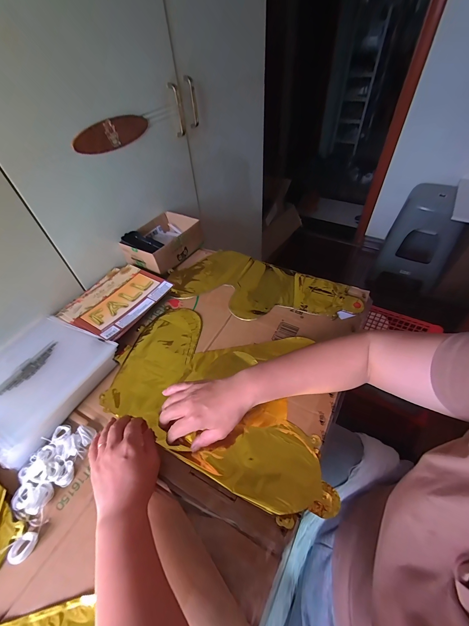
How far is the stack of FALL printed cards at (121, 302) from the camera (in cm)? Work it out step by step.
Edges: (56, 317), (171, 284)
True span ≈ 26.6 cm
Span in pixels = √((171 - 56)² + (317 - 284)²) = 120 px
Focal length ≈ 250 px
Depth = focal length × true span / span in pixels = 250 × 26.6 / 120 = 55.4 cm
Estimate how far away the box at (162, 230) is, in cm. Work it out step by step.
Edges: (130, 264), (198, 219)
True span ≈ 22.2 cm
Span in pixels = √((198 - 130)² + (264 - 219)²) = 82 px
Depth = focal length × true span / span in pixels = 250 × 22.2 / 82 = 67.7 cm
